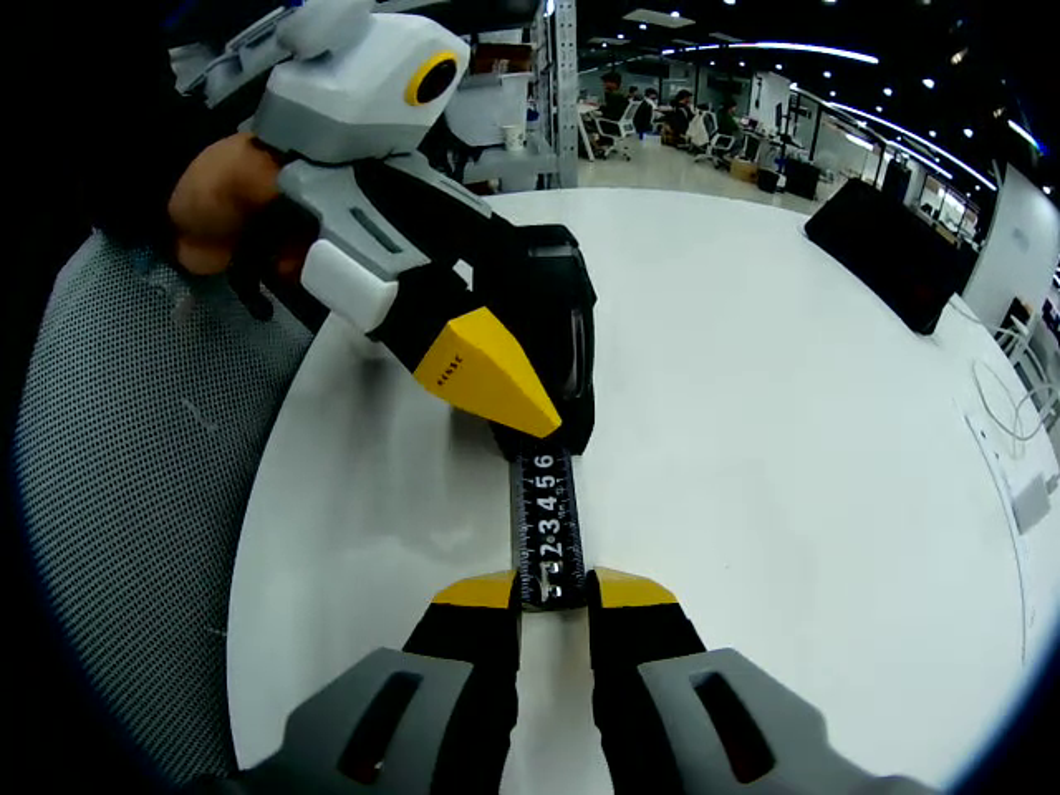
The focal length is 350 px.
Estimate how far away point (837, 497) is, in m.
0.130
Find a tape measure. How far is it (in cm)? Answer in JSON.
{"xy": [547, 545], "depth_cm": 11.9}
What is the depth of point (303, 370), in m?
0.211
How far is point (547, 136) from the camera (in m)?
0.984
